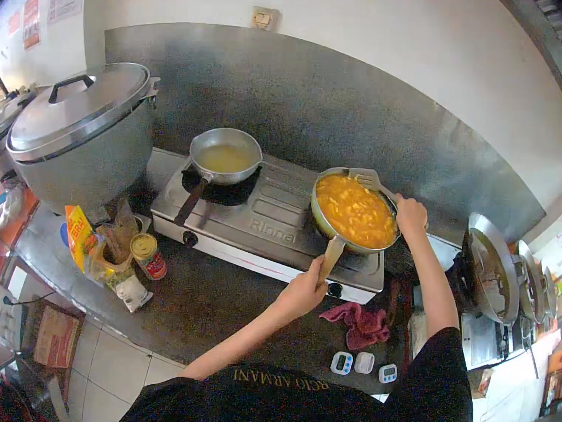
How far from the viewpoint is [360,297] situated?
62.3 centimetres

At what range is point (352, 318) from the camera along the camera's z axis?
1.980ft

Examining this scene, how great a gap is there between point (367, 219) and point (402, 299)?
32.4cm

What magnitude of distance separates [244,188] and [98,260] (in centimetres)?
47.0

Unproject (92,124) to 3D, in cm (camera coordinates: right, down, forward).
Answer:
(-43.9, -20.8, 36.4)

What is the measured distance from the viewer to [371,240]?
56.8 centimetres

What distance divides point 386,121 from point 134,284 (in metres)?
0.95

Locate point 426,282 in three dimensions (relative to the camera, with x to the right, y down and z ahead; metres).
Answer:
(0.292, 0.141, 0.371)

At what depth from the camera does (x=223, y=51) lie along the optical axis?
2.114 ft

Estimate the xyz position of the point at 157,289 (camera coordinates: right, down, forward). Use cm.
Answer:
(-32.8, 20.8, 51.6)

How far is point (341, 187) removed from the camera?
0.67m

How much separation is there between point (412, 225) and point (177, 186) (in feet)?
2.10

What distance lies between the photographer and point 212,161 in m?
0.66

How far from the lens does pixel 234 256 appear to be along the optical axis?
59.1cm

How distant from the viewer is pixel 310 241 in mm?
628

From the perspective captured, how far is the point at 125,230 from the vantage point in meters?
0.47
